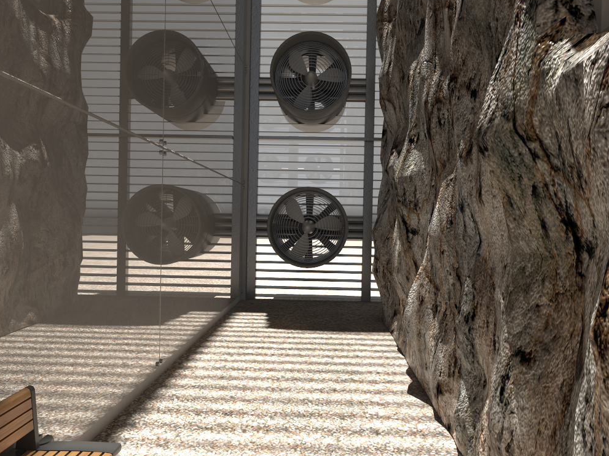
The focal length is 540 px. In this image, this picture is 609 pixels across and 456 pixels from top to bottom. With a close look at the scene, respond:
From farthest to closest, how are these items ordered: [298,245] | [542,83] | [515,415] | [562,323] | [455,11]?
[298,245], [455,11], [515,415], [562,323], [542,83]

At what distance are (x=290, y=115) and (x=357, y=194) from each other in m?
2.28

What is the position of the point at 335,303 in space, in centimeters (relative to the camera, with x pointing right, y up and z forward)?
(66, -163, 1171)

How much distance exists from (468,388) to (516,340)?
1.33 meters

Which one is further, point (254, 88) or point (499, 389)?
point (254, 88)

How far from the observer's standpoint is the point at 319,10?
12.1 m

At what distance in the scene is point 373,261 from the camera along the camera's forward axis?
30.6 feet

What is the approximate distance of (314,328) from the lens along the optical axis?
8.98 meters

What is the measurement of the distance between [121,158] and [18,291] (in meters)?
1.85

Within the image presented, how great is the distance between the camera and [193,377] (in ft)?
19.8

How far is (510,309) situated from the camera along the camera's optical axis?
3.08 m

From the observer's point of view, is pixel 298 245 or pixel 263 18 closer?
pixel 298 245

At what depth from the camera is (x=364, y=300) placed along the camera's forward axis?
474 inches

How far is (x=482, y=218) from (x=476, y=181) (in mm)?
271

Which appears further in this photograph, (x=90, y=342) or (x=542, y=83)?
(x=90, y=342)

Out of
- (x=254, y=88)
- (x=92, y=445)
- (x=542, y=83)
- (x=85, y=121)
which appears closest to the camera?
(x=542, y=83)

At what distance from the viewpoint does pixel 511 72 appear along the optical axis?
2.78m

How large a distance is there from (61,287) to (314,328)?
18.8 feet

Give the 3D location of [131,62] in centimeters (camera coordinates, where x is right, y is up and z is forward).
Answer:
(-156, 149, 491)

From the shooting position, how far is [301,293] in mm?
12218

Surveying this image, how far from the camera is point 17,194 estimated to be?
3138 mm

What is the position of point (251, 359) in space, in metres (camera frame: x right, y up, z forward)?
(-0.67, -1.66, 6.89)

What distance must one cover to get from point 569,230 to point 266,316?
7.85 m
